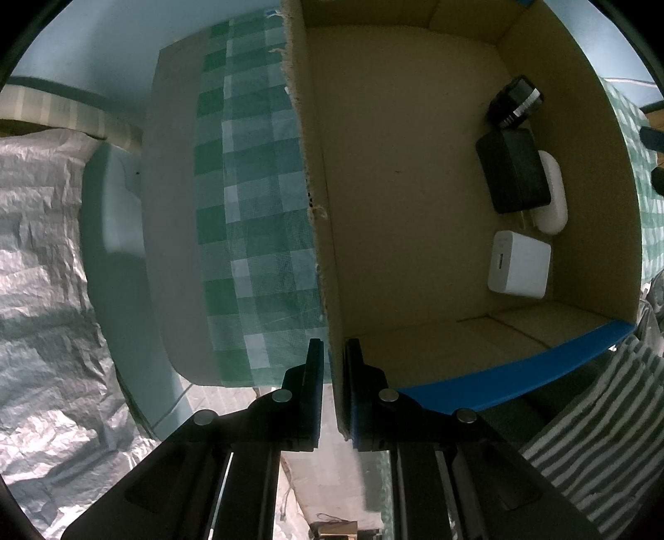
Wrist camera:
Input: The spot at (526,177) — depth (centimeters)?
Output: It's roughly 13.3 cm from the lens.
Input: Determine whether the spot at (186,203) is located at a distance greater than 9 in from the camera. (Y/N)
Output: N.
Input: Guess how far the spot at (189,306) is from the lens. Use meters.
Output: About 0.191 m from the camera.
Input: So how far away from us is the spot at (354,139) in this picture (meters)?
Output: Close to 0.169 m.
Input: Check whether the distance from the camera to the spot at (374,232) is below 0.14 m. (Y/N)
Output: N.
